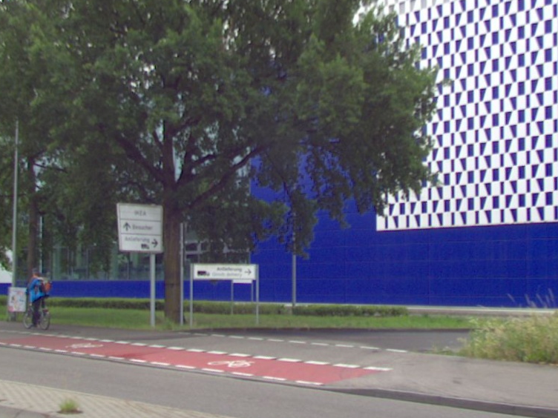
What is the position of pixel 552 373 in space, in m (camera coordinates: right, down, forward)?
(4.57, 2.70, 12.69)

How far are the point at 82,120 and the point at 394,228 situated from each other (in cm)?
2855

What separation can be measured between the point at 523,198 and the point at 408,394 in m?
33.6

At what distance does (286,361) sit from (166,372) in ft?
8.95

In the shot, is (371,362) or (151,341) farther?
(151,341)

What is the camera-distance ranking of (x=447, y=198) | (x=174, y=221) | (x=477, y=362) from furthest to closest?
(x=447, y=198), (x=174, y=221), (x=477, y=362)

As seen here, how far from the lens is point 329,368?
14.1m

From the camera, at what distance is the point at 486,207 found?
141 ft

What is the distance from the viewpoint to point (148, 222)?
22.1 meters

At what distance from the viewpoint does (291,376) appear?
13026mm

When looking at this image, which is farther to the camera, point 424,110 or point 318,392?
point 424,110

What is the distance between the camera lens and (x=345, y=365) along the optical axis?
14.5 meters

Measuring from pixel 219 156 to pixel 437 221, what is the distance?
22.3 m

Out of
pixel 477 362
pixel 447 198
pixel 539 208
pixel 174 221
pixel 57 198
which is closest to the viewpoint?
pixel 477 362

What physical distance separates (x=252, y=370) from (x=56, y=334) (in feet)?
35.6

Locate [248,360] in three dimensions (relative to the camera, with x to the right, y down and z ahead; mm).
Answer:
(-652, 3106, 15383)

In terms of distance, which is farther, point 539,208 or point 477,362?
point 539,208

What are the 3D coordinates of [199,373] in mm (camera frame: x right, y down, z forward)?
(-1483, 2998, 13656)

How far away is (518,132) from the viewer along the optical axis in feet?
139

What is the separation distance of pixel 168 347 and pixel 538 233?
28418mm

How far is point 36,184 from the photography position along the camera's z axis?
32025 mm

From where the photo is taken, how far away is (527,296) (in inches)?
1626

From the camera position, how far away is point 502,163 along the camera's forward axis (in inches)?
1688
